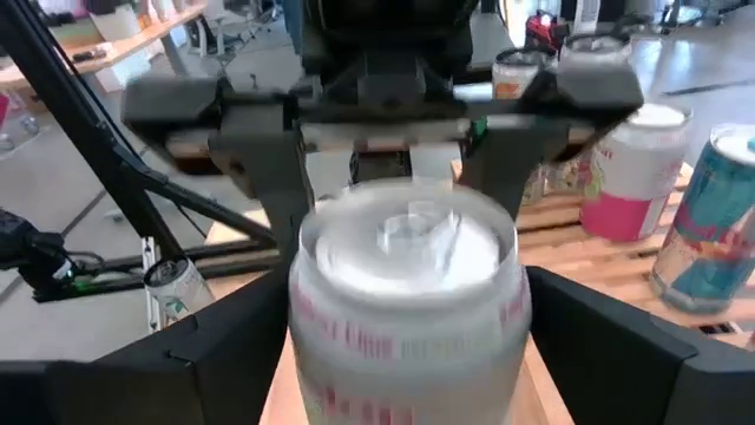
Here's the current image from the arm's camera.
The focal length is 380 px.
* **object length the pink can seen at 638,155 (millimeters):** 122
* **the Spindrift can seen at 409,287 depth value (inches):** 3.3
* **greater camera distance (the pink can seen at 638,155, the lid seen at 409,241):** pink can
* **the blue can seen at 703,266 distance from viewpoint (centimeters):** 26.3
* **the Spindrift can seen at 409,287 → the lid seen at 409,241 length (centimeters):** 1.6
